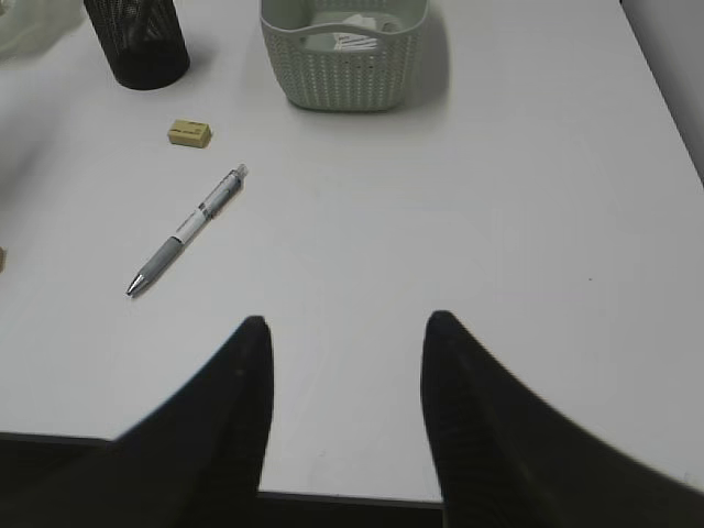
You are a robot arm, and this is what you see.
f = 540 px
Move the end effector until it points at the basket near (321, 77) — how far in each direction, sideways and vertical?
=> 1.7 cm to the left, then 0.8 cm up
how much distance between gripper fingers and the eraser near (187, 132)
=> 41.8 cm
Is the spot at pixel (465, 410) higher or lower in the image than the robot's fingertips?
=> lower
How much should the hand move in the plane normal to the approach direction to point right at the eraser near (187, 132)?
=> 13.9 cm to the left, then 3.8 cm down
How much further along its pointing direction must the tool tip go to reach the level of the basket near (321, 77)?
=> 40.1 cm
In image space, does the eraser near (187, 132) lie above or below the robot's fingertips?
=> above
